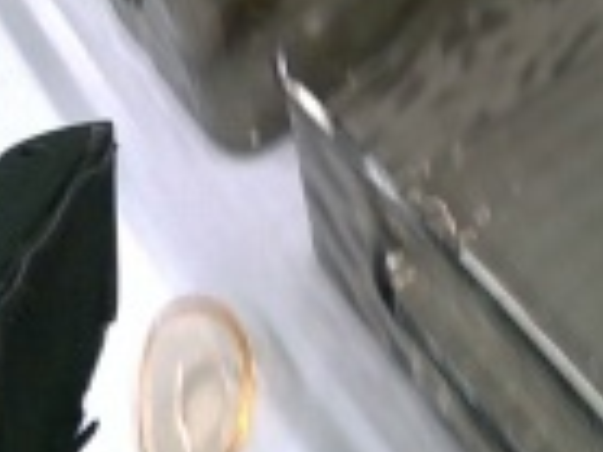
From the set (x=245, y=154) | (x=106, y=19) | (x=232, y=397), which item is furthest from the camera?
(x=106, y=19)

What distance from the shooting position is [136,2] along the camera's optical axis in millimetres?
236

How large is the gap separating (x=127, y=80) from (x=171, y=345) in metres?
0.08

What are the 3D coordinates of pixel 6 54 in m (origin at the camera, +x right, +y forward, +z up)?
(-0.089, 0.281, 0.052)

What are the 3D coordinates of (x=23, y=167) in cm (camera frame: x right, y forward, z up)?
(-2.5, 8.6, 0.5)

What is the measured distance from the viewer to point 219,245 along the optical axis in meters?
0.24

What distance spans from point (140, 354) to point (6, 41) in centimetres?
11.4

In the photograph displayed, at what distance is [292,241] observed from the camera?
0.24m

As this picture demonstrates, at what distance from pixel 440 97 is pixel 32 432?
169 millimetres

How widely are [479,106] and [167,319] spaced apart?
9.5cm

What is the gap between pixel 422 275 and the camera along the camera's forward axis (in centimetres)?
16.7

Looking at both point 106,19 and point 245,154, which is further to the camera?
point 106,19

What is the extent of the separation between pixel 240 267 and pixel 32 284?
0.547ft

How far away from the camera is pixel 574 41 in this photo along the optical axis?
0.25 m

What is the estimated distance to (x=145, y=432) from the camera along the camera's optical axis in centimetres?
22.1

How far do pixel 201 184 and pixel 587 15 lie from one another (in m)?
0.11

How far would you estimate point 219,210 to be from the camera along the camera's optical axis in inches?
9.72

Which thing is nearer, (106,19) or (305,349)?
(305,349)

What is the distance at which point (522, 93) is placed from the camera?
251mm

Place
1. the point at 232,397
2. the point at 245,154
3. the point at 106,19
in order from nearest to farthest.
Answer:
1. the point at 232,397
2. the point at 245,154
3. the point at 106,19

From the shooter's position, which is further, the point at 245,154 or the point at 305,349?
the point at 245,154

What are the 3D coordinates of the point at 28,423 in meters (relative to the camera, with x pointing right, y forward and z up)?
(-0.020, 0.072, -0.015)

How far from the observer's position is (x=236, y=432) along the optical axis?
0.22m
